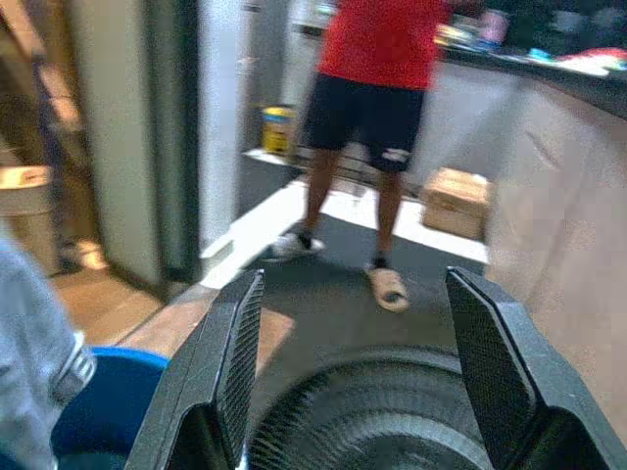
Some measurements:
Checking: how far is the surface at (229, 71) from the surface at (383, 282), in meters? 0.834 meters
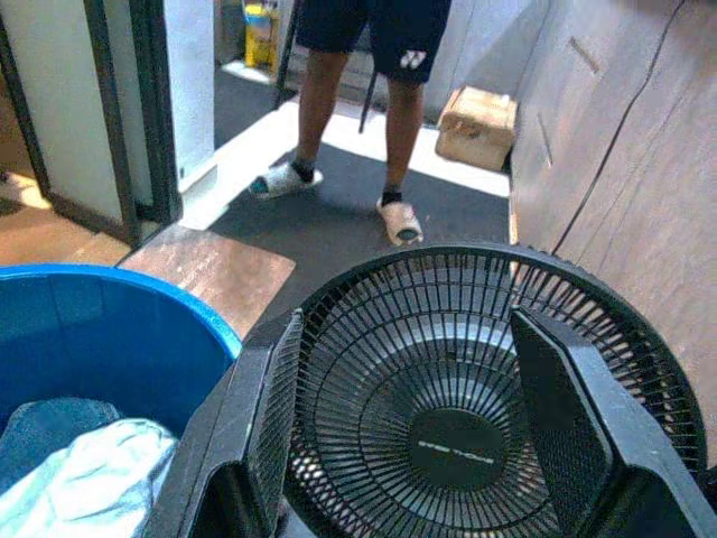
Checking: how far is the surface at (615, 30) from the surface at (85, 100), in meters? 1.185 meters
